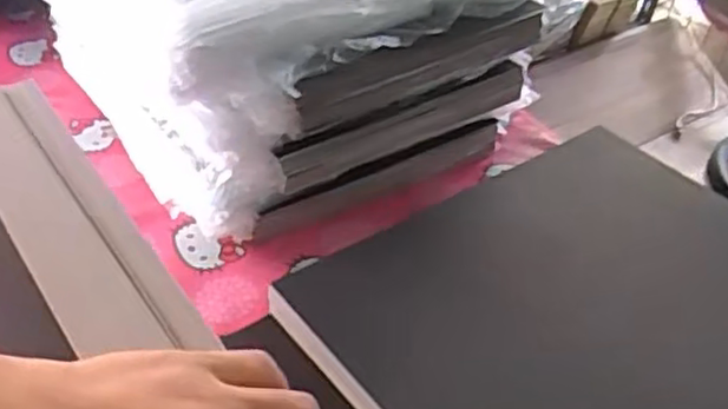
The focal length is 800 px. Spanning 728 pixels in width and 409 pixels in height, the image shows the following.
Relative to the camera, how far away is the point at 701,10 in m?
2.225

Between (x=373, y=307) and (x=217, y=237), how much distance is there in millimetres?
206

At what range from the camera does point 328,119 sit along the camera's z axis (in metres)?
0.853

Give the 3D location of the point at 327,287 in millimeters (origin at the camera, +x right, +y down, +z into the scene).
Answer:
(-38, 80, 798)

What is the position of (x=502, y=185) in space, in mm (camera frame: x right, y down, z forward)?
(153, -23, 921)

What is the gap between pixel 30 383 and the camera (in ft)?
0.901

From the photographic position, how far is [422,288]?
837 mm

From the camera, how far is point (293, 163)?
0.873 meters

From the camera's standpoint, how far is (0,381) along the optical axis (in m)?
0.269

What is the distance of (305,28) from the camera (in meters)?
0.816

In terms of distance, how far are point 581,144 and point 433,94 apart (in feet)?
0.614

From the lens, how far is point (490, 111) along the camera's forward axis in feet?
3.457

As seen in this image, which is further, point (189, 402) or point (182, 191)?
point (182, 191)

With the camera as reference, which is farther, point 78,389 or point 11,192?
point 11,192

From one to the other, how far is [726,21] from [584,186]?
158.6cm

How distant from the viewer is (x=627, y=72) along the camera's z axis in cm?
179.2

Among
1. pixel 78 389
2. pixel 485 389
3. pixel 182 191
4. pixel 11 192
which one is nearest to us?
pixel 78 389

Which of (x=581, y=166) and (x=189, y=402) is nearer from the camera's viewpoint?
(x=189, y=402)

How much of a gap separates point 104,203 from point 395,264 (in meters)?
0.470

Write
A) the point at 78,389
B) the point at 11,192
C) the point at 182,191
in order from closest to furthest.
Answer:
the point at 78,389, the point at 11,192, the point at 182,191

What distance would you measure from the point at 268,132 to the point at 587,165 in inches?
14.77

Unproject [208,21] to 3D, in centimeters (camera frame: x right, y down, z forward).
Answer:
(-15.4, -18.0, 76.1)
